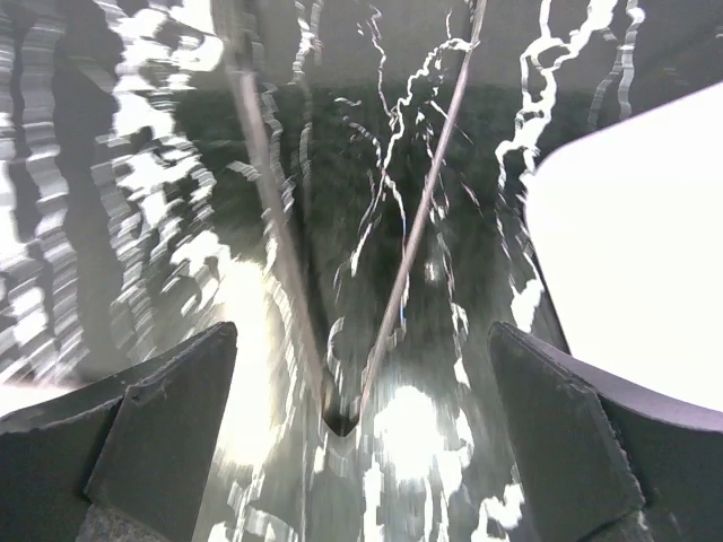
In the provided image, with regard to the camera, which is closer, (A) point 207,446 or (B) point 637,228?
(A) point 207,446

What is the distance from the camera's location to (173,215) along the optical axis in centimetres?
26.4

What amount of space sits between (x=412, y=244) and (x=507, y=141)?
77mm

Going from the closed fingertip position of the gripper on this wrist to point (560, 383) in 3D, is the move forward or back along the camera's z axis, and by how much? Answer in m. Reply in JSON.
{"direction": "back", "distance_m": 0.054}

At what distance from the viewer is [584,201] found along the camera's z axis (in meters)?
0.242

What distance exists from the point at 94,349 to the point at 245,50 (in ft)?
0.674

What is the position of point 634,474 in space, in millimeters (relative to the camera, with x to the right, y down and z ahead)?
(43, 32, 70)

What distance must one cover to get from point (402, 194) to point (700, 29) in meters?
0.178

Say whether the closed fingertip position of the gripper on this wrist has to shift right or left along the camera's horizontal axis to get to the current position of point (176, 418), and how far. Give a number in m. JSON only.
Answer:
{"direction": "left", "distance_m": 0.043}

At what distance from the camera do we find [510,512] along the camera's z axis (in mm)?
271

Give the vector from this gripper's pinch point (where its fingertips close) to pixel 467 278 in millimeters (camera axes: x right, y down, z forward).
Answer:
(60, -18, 106)

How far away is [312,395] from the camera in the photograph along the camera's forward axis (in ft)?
0.889

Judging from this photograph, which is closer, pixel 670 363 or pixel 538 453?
pixel 538 453

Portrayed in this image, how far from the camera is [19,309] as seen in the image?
0.913 ft

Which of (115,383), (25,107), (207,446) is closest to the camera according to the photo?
(115,383)

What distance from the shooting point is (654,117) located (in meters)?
0.233

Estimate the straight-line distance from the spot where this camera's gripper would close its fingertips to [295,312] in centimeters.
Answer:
12.3

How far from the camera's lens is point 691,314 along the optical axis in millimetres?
245

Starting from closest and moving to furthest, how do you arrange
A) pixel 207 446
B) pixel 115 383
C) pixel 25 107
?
1. pixel 115 383
2. pixel 207 446
3. pixel 25 107

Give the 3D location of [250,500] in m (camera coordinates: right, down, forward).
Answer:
(-0.074, 0.145, 0.283)

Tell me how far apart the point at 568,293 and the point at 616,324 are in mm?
33

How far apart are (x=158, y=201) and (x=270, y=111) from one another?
86 mm

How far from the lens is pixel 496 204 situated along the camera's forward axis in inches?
9.83

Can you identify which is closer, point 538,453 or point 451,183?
point 538,453

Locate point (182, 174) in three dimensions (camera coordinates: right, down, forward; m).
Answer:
(-0.109, -0.060, 0.260)

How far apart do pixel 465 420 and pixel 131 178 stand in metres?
0.248

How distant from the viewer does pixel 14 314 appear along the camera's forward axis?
0.915ft
